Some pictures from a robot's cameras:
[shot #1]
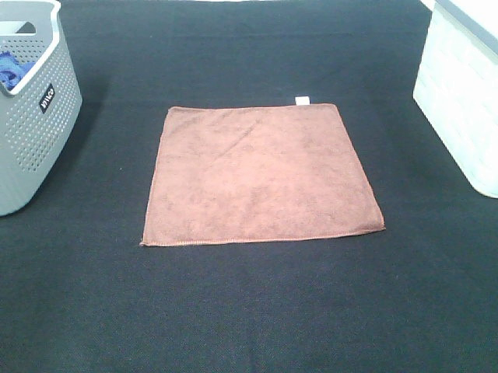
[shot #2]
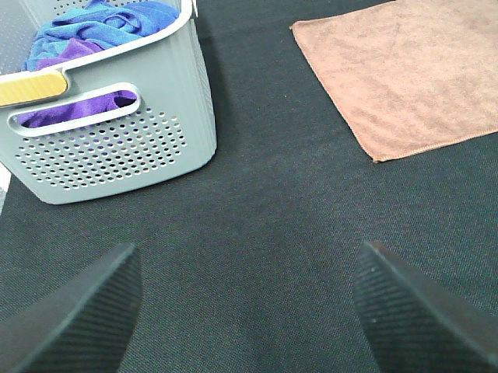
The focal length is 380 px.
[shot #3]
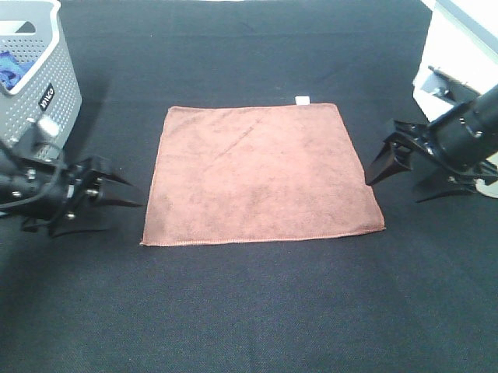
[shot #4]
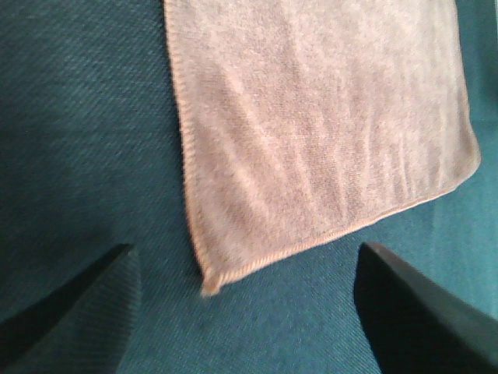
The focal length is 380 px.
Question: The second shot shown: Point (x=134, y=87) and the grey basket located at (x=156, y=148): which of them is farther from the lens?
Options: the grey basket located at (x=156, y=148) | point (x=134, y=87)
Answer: the grey basket located at (x=156, y=148)

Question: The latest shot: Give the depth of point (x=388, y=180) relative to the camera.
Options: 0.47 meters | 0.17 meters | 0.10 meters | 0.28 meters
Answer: 0.28 meters

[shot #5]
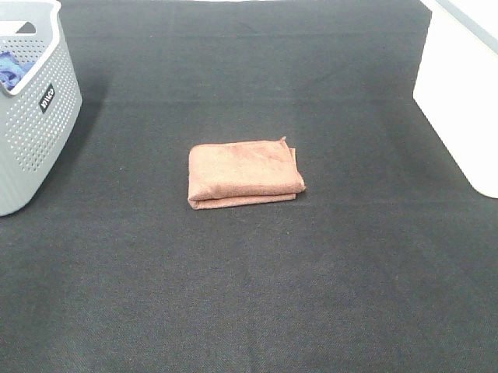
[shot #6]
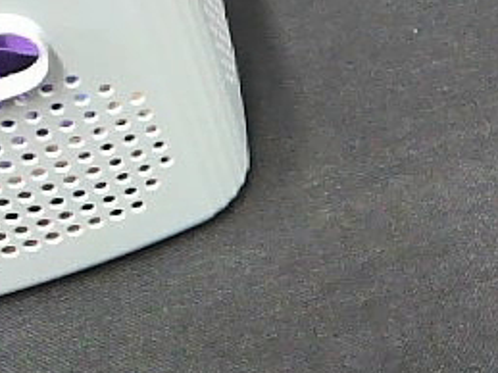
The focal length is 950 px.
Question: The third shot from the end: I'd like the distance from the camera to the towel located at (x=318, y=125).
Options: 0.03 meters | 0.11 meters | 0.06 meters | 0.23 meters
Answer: 0.23 meters

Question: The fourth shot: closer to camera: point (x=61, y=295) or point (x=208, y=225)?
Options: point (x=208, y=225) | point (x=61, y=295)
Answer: point (x=61, y=295)

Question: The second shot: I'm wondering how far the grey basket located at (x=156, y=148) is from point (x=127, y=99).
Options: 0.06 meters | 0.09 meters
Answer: 0.06 meters

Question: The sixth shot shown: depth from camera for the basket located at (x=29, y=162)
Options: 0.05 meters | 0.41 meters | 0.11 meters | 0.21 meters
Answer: 0.41 meters

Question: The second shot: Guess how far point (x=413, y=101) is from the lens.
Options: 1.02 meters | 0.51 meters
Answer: 0.51 meters

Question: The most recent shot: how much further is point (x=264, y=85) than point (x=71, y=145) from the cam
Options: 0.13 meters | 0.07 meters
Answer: 0.13 meters

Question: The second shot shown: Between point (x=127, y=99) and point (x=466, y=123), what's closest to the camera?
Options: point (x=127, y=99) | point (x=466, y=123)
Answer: point (x=127, y=99)

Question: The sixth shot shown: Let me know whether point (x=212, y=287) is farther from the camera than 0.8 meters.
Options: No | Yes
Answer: No

